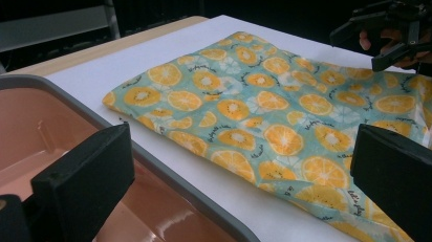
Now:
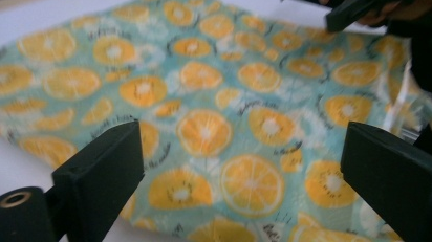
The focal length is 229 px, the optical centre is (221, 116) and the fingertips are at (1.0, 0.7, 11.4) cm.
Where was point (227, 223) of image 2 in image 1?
[322, 187]
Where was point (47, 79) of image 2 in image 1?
[169, 97]
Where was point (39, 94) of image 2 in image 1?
[167, 106]
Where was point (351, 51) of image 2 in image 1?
[388, 87]
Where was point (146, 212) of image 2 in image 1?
[262, 181]
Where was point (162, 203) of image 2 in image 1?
[269, 178]
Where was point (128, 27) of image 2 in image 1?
[213, 65]
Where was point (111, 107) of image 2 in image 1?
[216, 118]
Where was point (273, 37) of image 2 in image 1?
[320, 75]
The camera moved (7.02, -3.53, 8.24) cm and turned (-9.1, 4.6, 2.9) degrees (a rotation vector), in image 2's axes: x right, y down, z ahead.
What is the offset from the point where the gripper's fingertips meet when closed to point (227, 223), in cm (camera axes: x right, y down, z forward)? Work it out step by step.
In image 1: (322, 187)
Lens distortion: small
Without the rotation = (322, 187) rotated by (9.1, -4.6, -2.9) degrees = (300, 143)
Disparity in y = 143 − 223 = -80 px
Pixels from centre = 143 − 116 = 27 px
Depth = (focal length × move down − pixels from centre × move ahead) ÷ disparity = (229 × (-3.53) − 27 × 8.24) ÷ (-80) = (-808.37 − 222.48) ÷ (-80) = -1030.85 ÷ (-80) = 12.9 cm
Right of the camera = (x − centre x) × depth ÷ focal length = (227 − 221) × 12.9 ÷ 229 = 0.3 cm
Down from the camera = (y − centre y) × depth ÷ focal length = (223 − 116) × 12.9 ÷ 229 = 6.0 cm
Offset = (right, down, depth) − fingertips = (0.3, 6.0, 12.9) − (1.0, 0.7, 11.4) = (-0.7, 5.3, 1.5) cm
If I closed now, would that point be between the fingertips? no
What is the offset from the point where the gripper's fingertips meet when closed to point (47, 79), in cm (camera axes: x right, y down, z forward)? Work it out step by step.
In image 1: (169, 97)
Lens distortion: small
Without the rotation = (169, 97) rotated by (9.1, -4.6, -2.9) degrees = (146, 62)
Disparity in x = 146 − 47 = 99 px
Pixels from centre = 146 − 221 = -75 px
Depth = (focal length × move right − pixels from centre × move ahead) ÷ disparity = (229 × 7.02 − (-75) × 8.24) ÷ 99 = (1607.58 − (-618)) ÷ 99 = 2225.58 ÷ 99 = 22.5 cm
Right of the camera ≈ -17.3 cm
Down from the camera ≈ -3.7 cm
Offset = (right, down, depth) − fingertips = (-17.3, -3.7, 22.5) − (1.0, 0.7, 11.4) = (-18.3, -4.4, 11.1) cm
If I closed now, would that point be between the fingertips? no
